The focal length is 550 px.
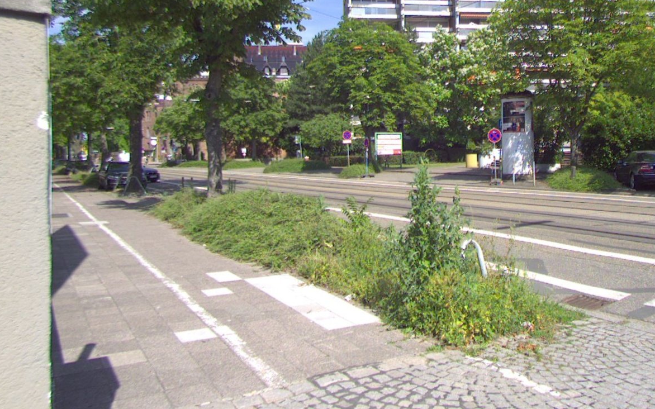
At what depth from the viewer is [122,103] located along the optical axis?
72.6 ft

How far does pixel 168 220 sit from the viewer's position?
13.4 meters

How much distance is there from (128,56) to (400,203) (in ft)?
39.3

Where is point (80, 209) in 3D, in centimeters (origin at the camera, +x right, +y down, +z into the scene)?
(-718, 8, 1749)

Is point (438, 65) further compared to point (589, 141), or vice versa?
point (438, 65)

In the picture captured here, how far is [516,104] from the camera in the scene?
2533cm

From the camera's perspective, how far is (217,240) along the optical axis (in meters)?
9.56

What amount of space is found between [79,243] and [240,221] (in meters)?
2.91

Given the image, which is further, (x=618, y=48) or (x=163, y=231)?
(x=618, y=48)

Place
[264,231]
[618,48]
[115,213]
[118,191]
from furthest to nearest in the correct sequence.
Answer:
[118,191]
[618,48]
[115,213]
[264,231]

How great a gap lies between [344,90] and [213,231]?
3076 cm

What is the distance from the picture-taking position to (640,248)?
809 centimetres

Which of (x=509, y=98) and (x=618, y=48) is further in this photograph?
(x=509, y=98)

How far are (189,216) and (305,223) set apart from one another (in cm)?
442

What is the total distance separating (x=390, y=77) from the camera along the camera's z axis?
3592cm

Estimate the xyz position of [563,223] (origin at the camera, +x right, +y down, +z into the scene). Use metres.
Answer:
(4.74, 0.38, 10.75)

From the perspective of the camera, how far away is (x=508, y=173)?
26.0m

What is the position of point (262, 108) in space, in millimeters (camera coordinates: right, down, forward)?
(-7020, -10267, 62380)

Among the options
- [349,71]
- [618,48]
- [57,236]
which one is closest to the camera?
[57,236]

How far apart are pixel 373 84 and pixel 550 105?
1171cm

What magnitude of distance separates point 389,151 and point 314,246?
139 feet

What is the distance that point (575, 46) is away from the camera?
21839 millimetres

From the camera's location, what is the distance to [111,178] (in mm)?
28702
